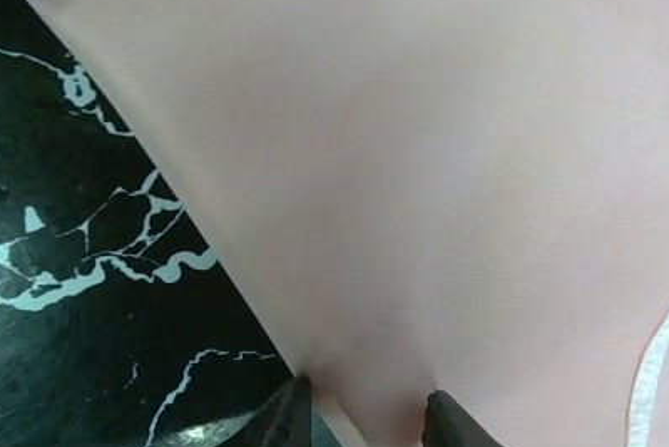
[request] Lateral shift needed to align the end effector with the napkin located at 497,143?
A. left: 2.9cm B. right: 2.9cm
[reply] B
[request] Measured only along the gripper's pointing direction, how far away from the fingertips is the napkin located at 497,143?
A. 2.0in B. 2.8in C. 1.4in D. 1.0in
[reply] C
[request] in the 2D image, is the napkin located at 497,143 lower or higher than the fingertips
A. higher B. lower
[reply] A
